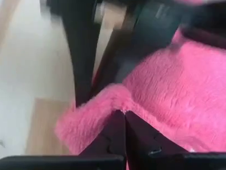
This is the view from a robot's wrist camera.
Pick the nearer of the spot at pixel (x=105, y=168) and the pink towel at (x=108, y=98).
the spot at pixel (x=105, y=168)
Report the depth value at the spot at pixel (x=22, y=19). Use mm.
147 mm
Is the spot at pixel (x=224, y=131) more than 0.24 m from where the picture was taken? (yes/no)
no
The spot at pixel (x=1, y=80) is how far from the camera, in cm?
12.7 cm
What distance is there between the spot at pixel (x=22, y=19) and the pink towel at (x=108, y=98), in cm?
10.0 cm
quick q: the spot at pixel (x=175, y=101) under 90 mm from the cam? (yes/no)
no
